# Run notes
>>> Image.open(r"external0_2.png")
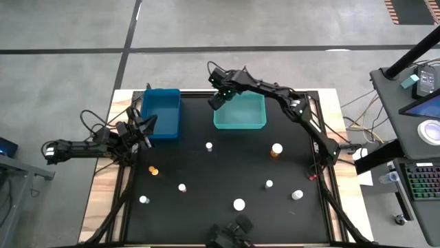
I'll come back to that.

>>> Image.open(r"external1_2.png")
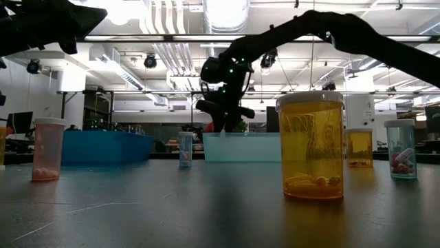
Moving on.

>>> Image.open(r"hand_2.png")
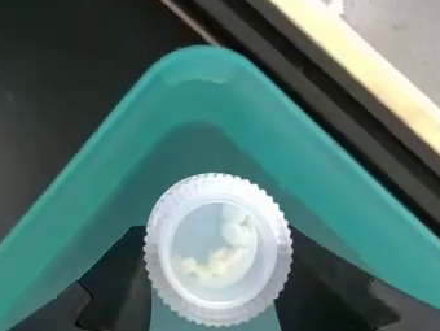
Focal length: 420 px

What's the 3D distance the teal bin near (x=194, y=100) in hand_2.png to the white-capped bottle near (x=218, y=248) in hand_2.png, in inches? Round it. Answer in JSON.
{"estimate_in": 3}
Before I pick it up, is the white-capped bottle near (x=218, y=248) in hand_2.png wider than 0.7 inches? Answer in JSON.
{"estimate": true}
